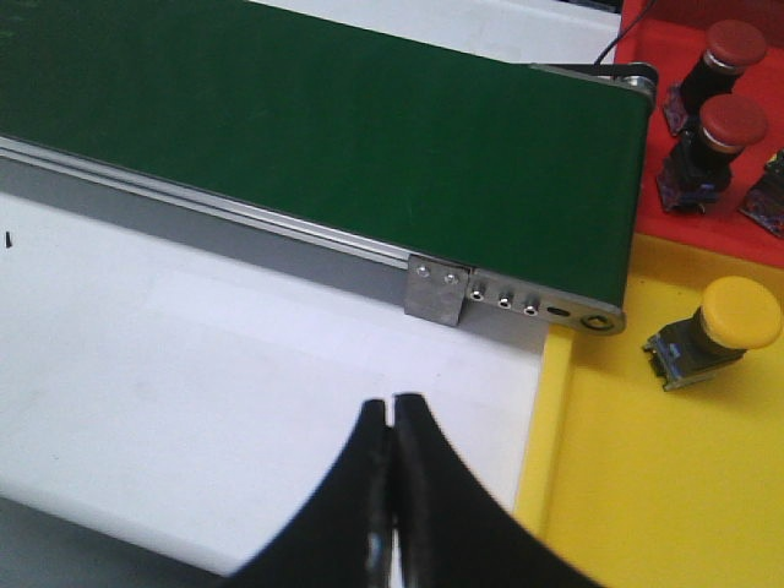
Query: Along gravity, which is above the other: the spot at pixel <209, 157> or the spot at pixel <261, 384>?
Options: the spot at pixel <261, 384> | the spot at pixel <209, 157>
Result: the spot at pixel <209, 157>
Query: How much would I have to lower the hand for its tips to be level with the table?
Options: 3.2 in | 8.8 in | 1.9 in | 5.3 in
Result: 8.8 in
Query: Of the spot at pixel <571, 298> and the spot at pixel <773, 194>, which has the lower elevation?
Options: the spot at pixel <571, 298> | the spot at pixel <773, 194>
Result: the spot at pixel <773, 194>
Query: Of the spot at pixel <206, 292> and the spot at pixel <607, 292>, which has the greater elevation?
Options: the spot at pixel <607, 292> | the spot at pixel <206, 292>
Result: the spot at pixel <607, 292>
